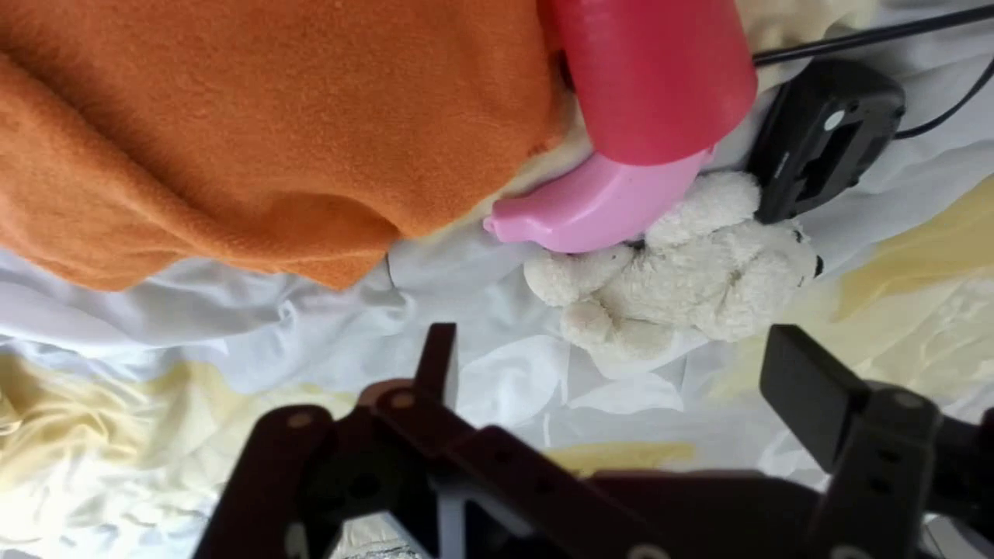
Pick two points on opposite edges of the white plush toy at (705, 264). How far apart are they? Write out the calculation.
Real size ≈ 17.2 cm
Opposite edges: (563, 334), (794, 222)
Size in pixels = sqrt((794 - 563)^2 + (334 - 222)^2) = 257 px
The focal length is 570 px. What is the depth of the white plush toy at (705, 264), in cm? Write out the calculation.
Depth = focal length * real size / size in pixels = 570 * 17.2 / 257 = 38.1 cm
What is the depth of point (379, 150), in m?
0.220
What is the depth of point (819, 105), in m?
0.296
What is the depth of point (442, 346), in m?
0.138
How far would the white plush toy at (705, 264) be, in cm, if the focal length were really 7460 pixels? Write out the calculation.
Depth = focal length * real size / size in pixels = 7460 * 17.2 / 257 = 499.3 cm
